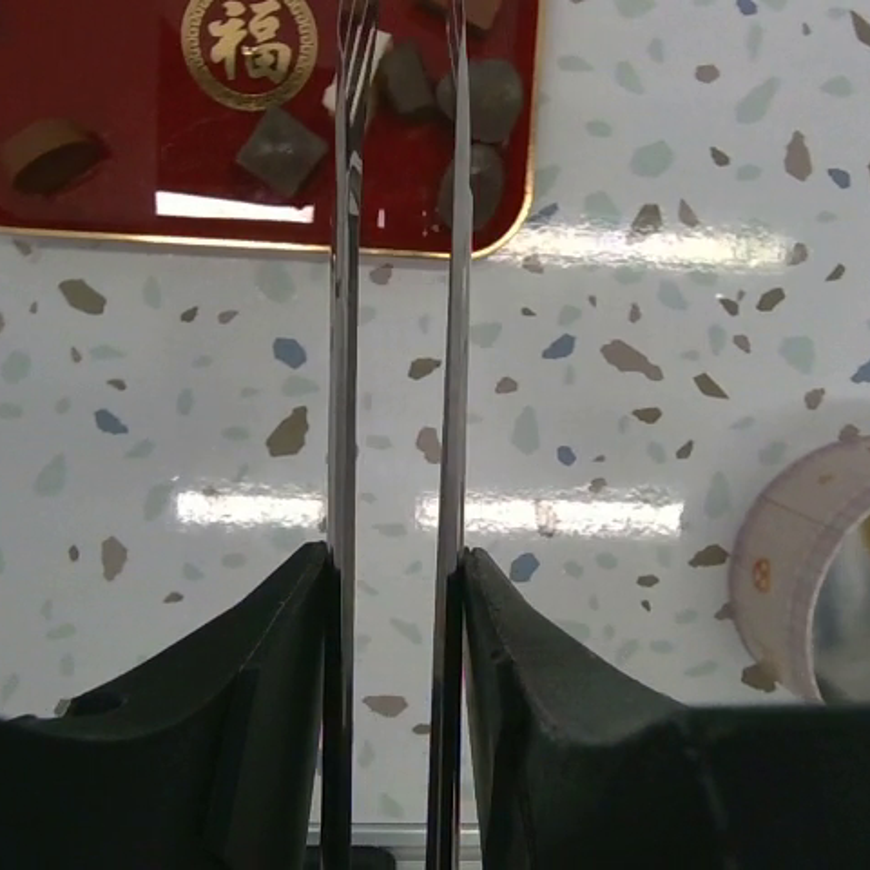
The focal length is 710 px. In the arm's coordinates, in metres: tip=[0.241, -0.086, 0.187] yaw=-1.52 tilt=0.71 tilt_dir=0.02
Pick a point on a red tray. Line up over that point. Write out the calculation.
Red tray: pixel (102, 64)
Spot straight below the gripper: (401, 445)
Gap right in the image ≈ -0.124 m
Gap up in the image ≈ 0.161 m
Image right, in the arm's axes = (cos(yaw), sin(yaw)) = (cos(-1.52), sin(-1.52)) = (0.051, -0.999)
Image up, in the arm's axes = (-sin(yaw), cos(yaw)) = (0.999, 0.051)
Move = gap right * image right + gap up * image up = -0.124 * (0.051, -0.999) + 0.161 * (0.999, 0.051) = (0.155, 0.132) m
Target = tip + move = (0.241, -0.086) + (0.155, 0.132) = (0.396, 0.046) m
Length of the move = sqrt(0.155^2 + 0.132^2) = 0.204 m
Lined up before moving (within 0.02 m)? 0.204 >= 0.02, so no
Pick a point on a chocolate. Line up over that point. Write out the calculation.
Chocolate: pixel (283, 149)
Spot straight below the gripper: (401, 445)
Gap right in the image ≈ -0.046 m
Gap up in the image ≈ 0.122 m
Image right, in the arm's axes = (cos(yaw), sin(yaw)) = (cos(-1.52), sin(-1.52)) = (0.051, -0.999)
Image up, in the arm's axes = (-sin(yaw), cos(yaw)) = (0.999, 0.051)
Move = gap right * image right + gap up * image up = -0.046 * (0.051, -0.999) + 0.122 * (0.999, 0.051) = (0.120, 0.052) m
Target = tip + move = (0.241, -0.086) + (0.120, 0.052) = (0.361, -0.034) m
Length of the move = sqrt(0.120^2 + 0.052^2) = 0.131 m
Lined up before moving (within 0.02 m)? 0.131 >= 0.02, so no
